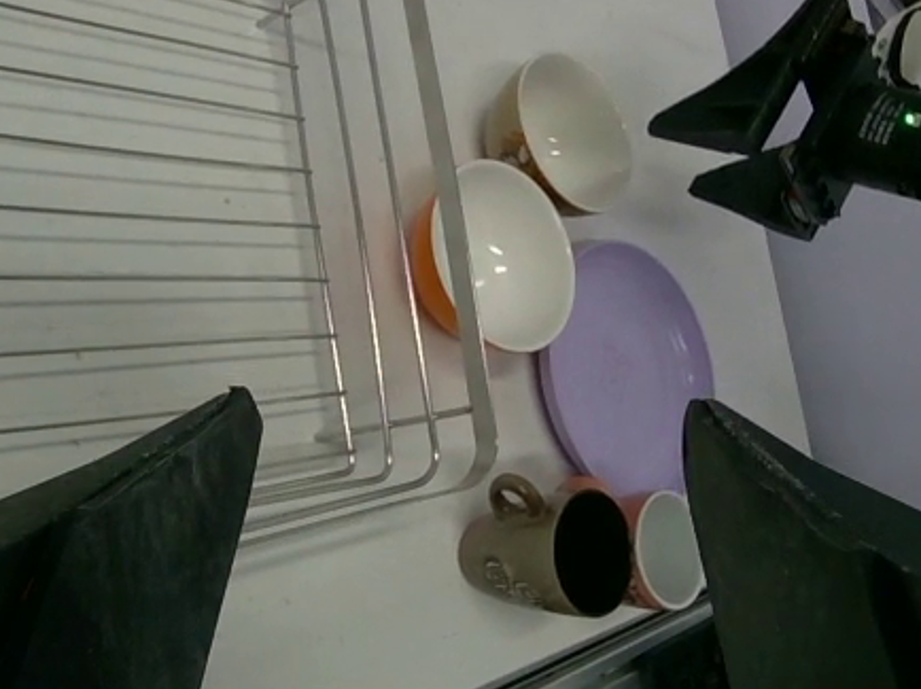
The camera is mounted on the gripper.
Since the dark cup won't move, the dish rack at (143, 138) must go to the right in the image to meet it.
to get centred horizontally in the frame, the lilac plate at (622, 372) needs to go left.
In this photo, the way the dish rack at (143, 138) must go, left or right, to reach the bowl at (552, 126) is right.
